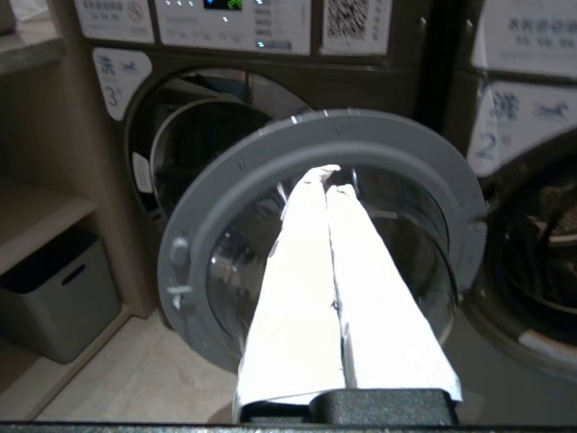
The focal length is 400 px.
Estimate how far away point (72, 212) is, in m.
1.06
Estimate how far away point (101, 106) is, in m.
0.89
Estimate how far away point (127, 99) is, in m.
0.81
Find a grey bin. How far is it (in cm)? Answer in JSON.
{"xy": [49, 305], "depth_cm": 100.3}
